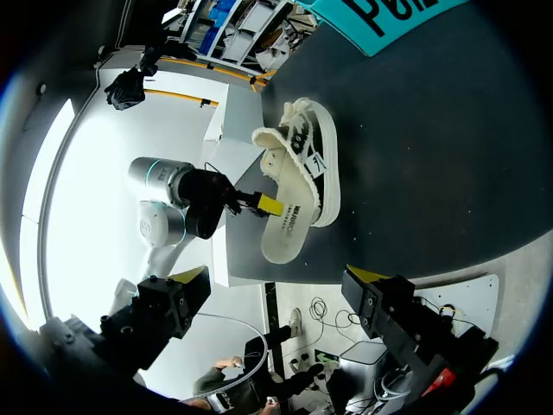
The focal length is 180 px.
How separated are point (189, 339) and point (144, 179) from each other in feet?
5.251

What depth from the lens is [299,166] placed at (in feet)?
0.847

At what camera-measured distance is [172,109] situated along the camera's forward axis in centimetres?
157.8

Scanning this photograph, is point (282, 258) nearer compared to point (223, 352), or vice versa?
point (282, 258)

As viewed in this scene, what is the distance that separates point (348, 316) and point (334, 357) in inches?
16.24

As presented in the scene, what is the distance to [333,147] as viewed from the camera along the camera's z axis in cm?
29.8

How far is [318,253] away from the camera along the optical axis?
12.67 inches

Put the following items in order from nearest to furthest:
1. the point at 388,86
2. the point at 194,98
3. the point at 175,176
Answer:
the point at 388,86, the point at 175,176, the point at 194,98

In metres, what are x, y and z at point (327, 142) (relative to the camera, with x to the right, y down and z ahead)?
(0.084, -0.108, 0.290)

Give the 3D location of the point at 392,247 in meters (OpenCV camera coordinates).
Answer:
(0.154, 0.056, 0.204)

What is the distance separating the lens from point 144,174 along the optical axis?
0.309m

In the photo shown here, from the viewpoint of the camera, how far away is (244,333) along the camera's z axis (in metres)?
1.450

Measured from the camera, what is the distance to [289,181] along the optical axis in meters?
0.301

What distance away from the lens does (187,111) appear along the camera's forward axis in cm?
166.9

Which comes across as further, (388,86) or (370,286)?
(388,86)

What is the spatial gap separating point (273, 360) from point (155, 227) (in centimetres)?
197.3

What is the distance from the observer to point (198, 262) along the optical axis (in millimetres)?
1438

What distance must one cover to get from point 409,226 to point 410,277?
6.7cm

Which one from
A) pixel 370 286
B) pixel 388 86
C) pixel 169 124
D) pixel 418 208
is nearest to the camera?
pixel 370 286

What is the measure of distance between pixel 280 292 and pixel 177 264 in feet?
3.279

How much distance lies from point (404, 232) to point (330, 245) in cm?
13.5

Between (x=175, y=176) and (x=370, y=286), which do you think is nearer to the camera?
(x=370, y=286)

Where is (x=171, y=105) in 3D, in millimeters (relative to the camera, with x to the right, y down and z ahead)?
(-1197, -1130, 1576)
